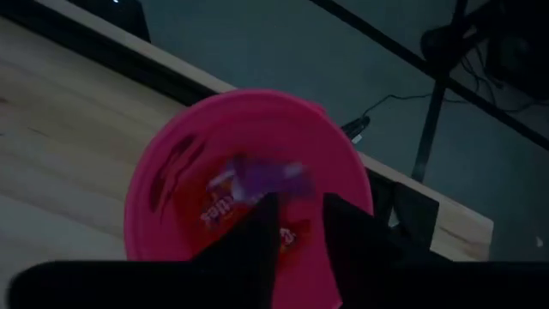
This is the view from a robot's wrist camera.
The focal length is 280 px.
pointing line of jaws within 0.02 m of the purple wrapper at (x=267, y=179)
No.
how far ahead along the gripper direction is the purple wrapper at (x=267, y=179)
11.8 cm.
